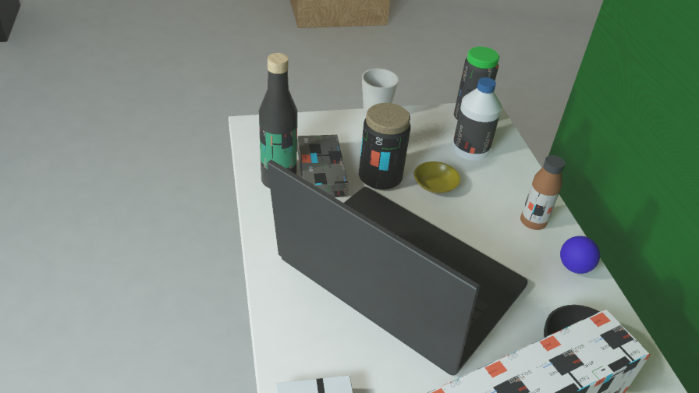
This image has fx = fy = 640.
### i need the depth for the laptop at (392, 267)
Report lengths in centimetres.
76.1 cm

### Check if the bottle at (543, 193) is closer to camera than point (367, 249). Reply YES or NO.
NO

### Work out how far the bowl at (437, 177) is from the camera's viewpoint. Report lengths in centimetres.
111.2 cm

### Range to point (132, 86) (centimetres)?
272.1 cm

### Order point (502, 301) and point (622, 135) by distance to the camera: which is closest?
point (502, 301)

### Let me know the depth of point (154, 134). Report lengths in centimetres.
249.1 cm

